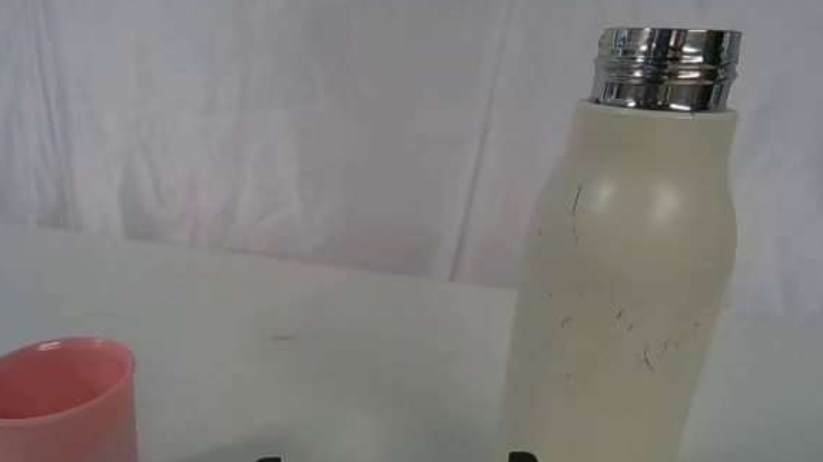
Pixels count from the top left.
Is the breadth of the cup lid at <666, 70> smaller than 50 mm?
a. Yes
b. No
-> a.
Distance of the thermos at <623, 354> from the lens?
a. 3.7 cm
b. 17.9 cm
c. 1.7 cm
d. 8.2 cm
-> b.
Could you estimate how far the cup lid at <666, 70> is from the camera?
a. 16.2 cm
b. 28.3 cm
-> a.
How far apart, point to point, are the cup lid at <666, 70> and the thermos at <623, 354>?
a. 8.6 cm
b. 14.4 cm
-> a.
